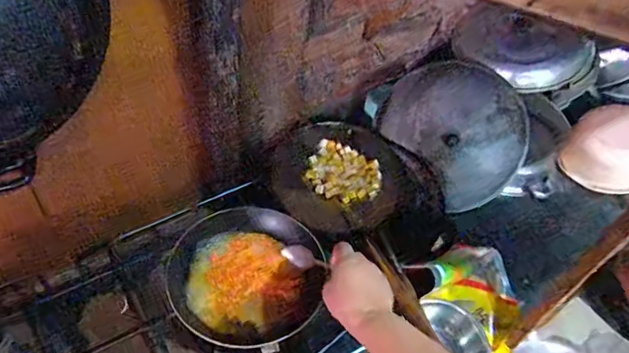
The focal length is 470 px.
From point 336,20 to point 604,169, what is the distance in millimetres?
699

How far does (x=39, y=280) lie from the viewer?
0.714 meters

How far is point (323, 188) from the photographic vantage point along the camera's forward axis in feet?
3.143

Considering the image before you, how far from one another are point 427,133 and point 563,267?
483 mm

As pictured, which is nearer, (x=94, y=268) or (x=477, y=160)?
(x=94, y=268)

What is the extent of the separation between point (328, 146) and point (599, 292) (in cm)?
118.3

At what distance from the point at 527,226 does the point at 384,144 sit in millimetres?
416

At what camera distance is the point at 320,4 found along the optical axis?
0.842m

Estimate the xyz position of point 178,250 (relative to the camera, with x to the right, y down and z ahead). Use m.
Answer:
(-0.219, 0.120, 0.738)

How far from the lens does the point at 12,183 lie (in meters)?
0.675

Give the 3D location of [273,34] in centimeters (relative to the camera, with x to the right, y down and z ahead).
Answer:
(-7.1, -24.1, 80.2)

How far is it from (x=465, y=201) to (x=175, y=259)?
0.623m

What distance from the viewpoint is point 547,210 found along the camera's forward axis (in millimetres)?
1131

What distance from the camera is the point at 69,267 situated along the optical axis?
0.737 m

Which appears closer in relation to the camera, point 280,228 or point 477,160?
point 280,228

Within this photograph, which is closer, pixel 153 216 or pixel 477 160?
pixel 153 216

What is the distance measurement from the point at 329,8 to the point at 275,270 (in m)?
0.481

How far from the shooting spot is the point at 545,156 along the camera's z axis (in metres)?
1.220

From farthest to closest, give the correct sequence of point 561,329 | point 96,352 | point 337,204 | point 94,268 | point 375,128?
point 561,329
point 375,128
point 337,204
point 94,268
point 96,352

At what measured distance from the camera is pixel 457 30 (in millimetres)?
1112

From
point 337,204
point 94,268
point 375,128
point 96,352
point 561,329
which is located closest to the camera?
point 96,352

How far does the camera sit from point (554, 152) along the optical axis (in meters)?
1.190

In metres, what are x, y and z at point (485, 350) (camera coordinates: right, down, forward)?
(0.290, 0.296, 0.806)
